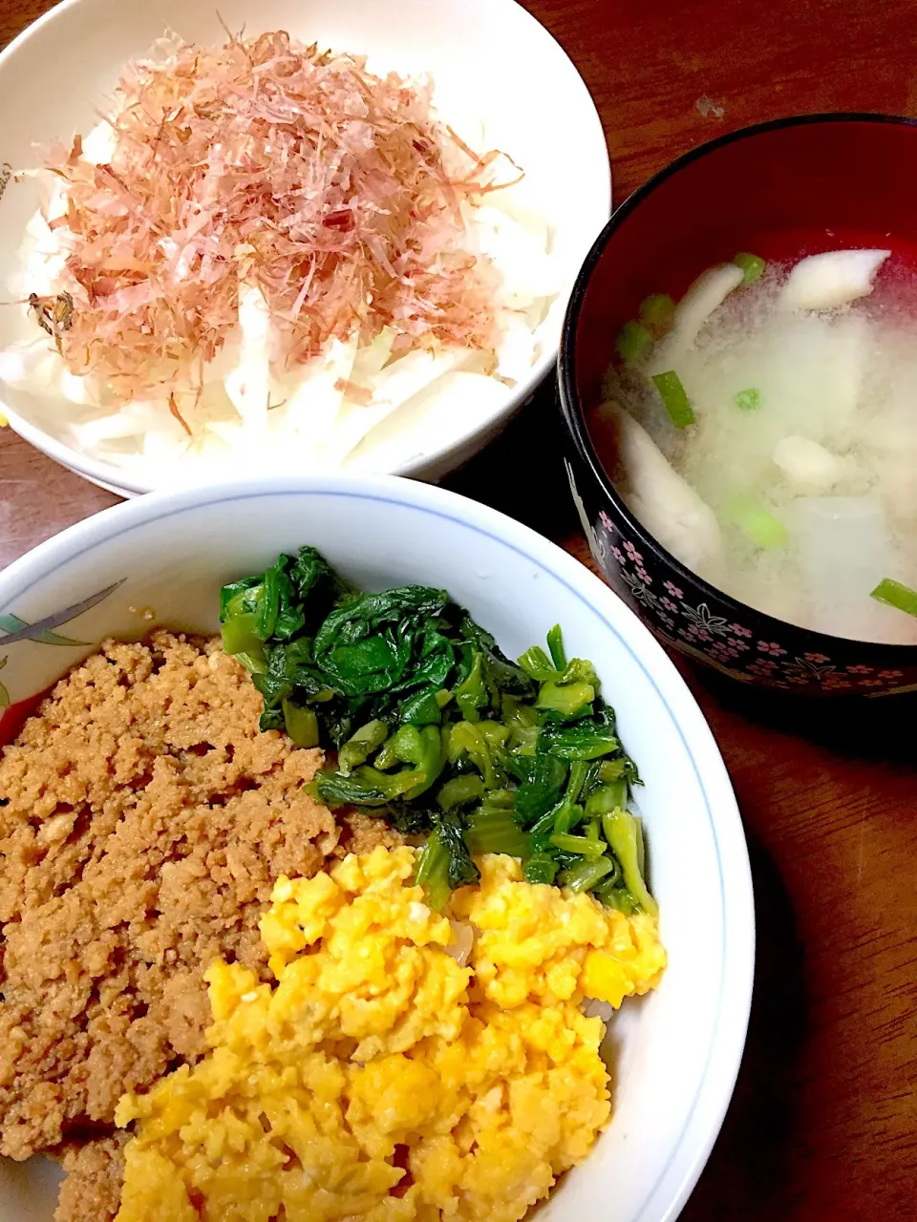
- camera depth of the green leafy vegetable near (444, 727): 28.8 cm
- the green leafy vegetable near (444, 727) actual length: 10.0 cm
